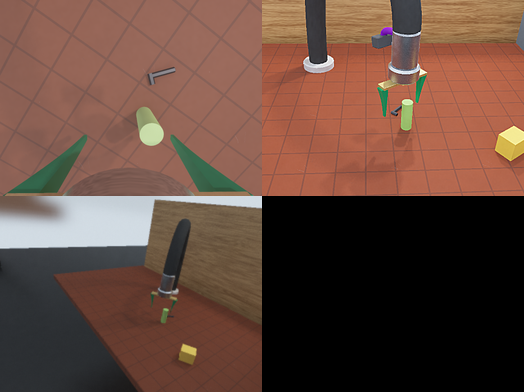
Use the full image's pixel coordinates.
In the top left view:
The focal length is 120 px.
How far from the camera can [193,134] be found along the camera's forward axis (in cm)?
20.1

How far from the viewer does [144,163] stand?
0.685ft

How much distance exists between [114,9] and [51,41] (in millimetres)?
100

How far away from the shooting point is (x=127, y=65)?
0.182 meters

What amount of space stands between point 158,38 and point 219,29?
0.285 feet

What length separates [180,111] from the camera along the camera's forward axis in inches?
7.65

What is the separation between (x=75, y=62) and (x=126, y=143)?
0.485 feet

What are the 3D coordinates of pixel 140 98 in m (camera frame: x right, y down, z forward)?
(0.015, 0.000, 0.190)

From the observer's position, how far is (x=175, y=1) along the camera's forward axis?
16.9cm

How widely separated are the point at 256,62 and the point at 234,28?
0.196ft

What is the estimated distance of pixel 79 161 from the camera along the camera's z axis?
8.17 inches

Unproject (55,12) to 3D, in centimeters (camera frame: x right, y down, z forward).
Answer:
(-10.4, -11.7, 17.0)

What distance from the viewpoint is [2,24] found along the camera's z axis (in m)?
0.172

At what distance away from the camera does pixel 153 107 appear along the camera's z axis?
0.633ft

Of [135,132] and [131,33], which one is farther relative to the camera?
[135,132]

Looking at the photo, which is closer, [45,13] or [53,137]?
[45,13]
